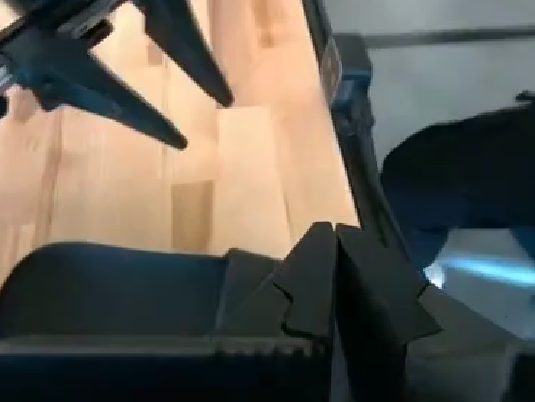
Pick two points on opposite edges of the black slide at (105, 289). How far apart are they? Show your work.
Real size ≈ 12.3 cm
Endpoints: (0, 291), (220, 288)
Apparent size = √((220 − 0)² + (291 − 288)²) = 220 px
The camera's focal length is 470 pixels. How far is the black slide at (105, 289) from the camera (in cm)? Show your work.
Depth = focal length × real size / apparent size = 470 × 12.3 / 220 = 26.3 cm
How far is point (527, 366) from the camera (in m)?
0.036
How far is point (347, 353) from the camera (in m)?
0.089
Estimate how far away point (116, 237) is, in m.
0.327
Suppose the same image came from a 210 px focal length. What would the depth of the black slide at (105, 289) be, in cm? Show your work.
Depth = focal length × real size / apparent size = 210 × 12.3 / 220 = 11.7 cm
